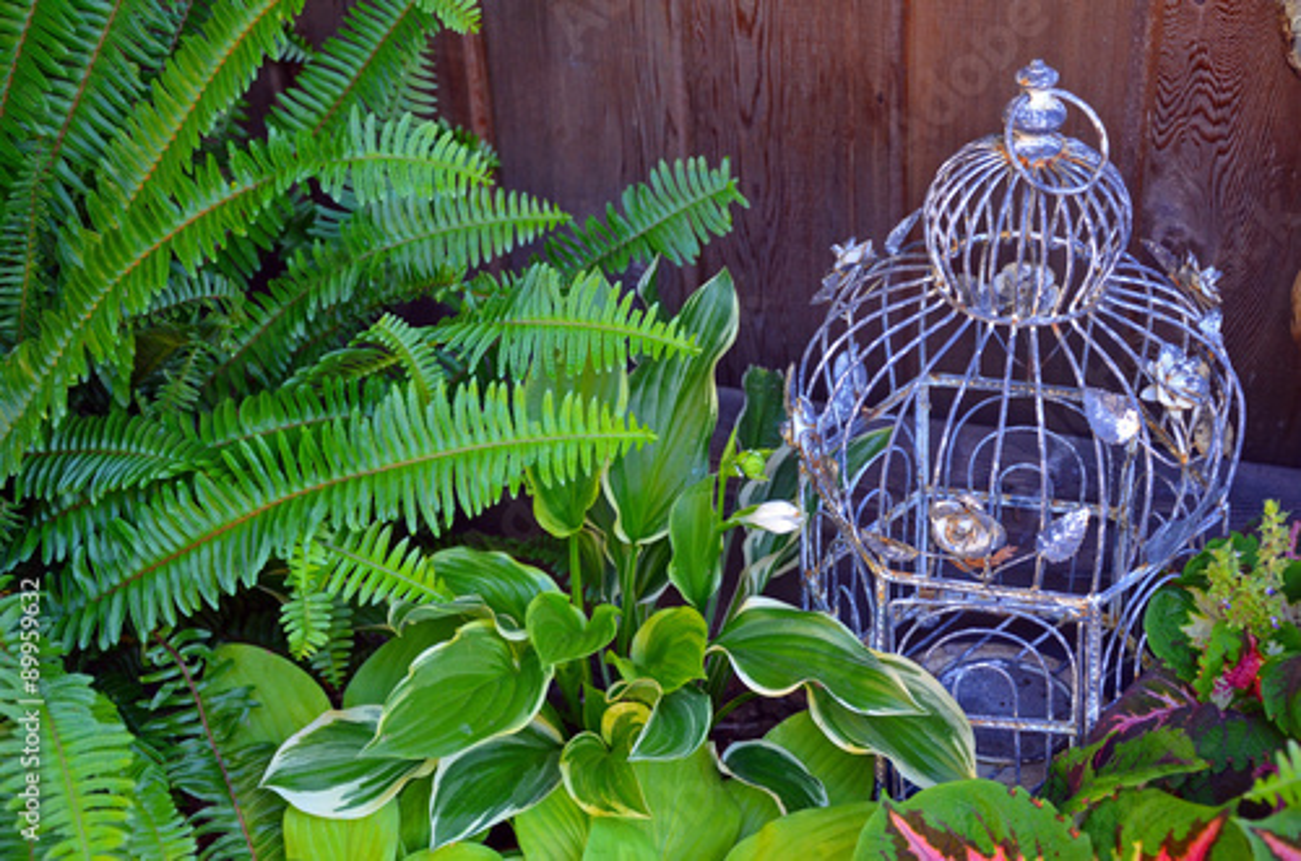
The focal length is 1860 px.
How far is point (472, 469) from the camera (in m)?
1.027
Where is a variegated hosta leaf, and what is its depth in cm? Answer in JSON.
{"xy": [810, 656], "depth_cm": 107.1}
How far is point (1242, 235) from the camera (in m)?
1.200
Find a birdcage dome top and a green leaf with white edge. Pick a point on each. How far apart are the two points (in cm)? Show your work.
Birdcage dome top: at (1029, 214), depth ≈ 100.2 cm
Green leaf with white edge: at (672, 417), depth ≈ 116.9 cm
Offset across the image ≈ 21.9 cm
Depth offset = 116.9 − 100.2 = 16.7 cm
Total distance = √(offset across the image² + depth offset²) = √(21.9² + 16.7²) = 27.5 cm
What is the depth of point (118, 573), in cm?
104.6
